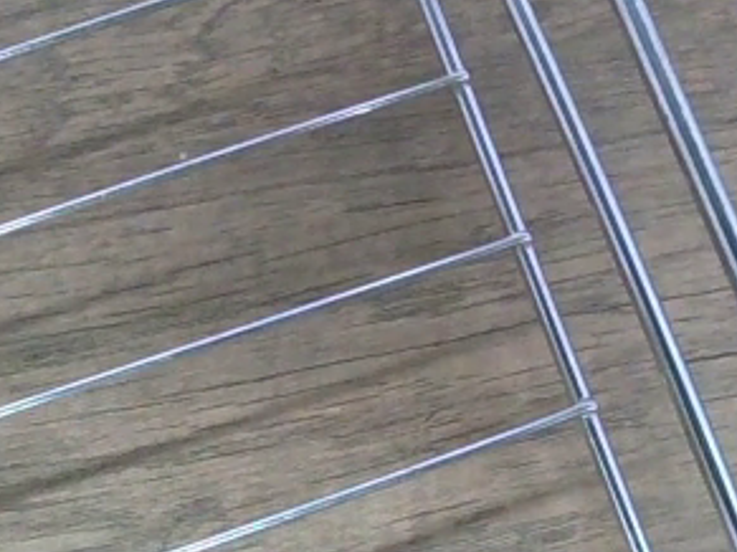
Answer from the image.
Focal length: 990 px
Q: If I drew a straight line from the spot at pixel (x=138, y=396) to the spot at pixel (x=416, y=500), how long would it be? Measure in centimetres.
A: The distance separating the spot at pixel (x=138, y=396) and the spot at pixel (x=416, y=500) is roughly 5.6 cm.
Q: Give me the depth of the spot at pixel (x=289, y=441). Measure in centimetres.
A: In this image, the depth of the spot at pixel (x=289, y=441) is roughly 18.5 cm.
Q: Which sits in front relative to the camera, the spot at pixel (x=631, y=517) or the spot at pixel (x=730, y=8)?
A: Checking the spot at pixel (x=631, y=517) against the spot at pixel (x=730, y=8), the one with less depth is the spot at pixel (x=631, y=517).
